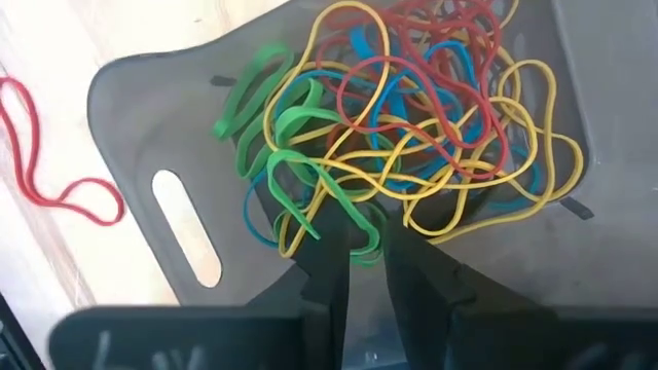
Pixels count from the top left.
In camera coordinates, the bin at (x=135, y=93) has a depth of 133 millimetres.
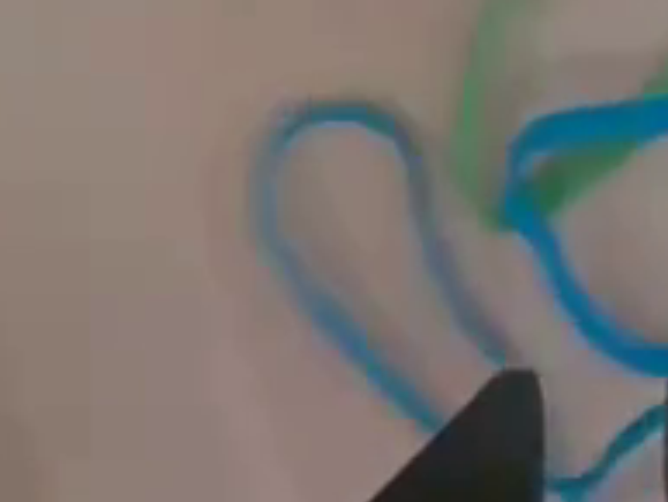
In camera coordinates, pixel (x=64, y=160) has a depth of 176 millimetres.
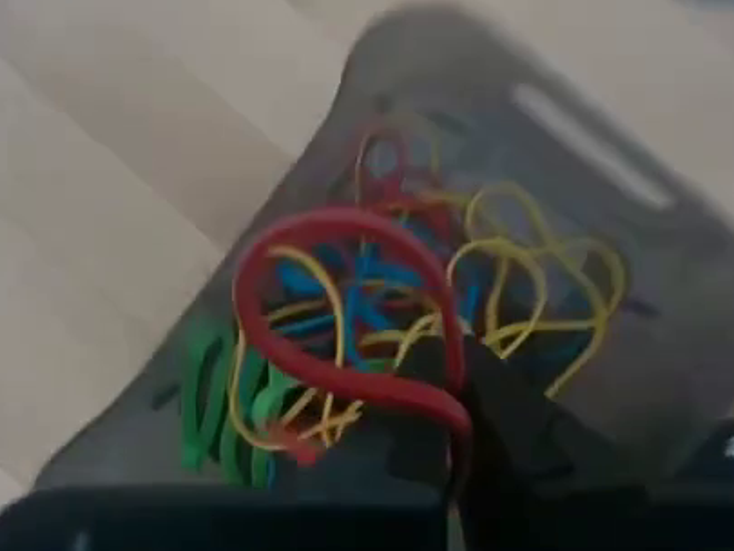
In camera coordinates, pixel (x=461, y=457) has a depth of 85 millimetres.
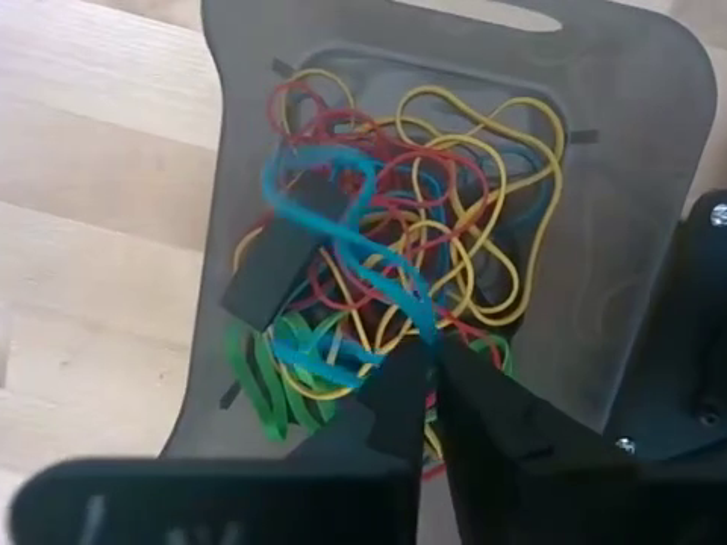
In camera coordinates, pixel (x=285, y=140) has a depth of 209 millimetres.
